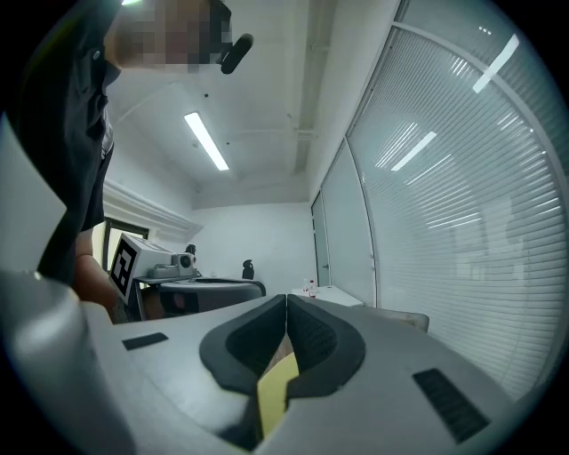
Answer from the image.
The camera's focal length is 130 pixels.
Point (272, 173) appears at a camera distance of 11.2 ft.
Straight-line distance, point (228, 123) to point (339, 228): 8.1 ft.
Straight-line distance, point (272, 173) to point (305, 184): 3.0 ft.
Point (339, 228) is at a depth of 5.2 ft.
